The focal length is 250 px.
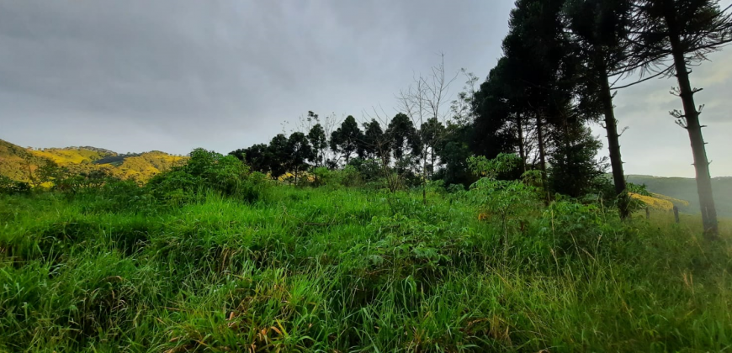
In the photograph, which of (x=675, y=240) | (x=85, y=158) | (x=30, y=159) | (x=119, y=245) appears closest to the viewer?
(x=119, y=245)

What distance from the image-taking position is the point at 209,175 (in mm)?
4812

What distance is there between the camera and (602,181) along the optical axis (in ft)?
25.6

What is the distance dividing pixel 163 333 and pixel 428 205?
401 centimetres

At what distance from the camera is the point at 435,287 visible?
7.04ft

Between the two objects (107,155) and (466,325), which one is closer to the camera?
(466,325)

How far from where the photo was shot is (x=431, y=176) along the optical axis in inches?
674

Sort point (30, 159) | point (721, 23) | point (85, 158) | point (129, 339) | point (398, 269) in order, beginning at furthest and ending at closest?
point (85, 158), point (30, 159), point (721, 23), point (398, 269), point (129, 339)

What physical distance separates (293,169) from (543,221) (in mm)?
17618

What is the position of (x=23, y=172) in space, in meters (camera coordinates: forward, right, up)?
(5.23, -7.20, 0.08)

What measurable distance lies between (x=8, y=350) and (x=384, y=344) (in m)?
2.07

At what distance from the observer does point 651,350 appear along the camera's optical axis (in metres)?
1.19

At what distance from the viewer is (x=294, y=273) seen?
2258mm

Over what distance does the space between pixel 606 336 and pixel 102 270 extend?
11.4 ft

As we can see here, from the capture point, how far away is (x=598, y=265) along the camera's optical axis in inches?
86.1

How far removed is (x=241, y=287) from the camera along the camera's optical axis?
189cm

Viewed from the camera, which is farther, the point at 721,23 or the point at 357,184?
the point at 357,184

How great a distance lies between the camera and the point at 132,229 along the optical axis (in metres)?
2.90

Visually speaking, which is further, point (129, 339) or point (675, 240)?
point (675, 240)

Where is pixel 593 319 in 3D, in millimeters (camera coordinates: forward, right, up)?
(1512, 1382, -871)

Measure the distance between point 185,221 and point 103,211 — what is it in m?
1.53

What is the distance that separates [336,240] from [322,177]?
6238 millimetres

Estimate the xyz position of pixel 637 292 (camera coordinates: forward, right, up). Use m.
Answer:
(1.86, 2.03, -0.87)
